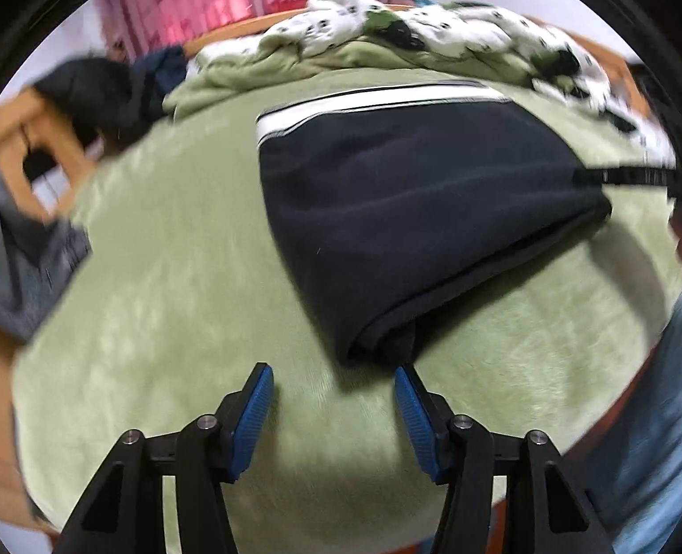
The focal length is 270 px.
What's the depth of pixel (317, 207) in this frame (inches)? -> 7.0 in
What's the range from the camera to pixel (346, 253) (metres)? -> 0.142 m
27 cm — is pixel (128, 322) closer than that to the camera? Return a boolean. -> true
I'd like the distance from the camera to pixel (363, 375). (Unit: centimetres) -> 13.8 cm
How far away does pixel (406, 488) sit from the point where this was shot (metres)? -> 0.099 m
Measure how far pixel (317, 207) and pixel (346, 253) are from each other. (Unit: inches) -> 2.1 in
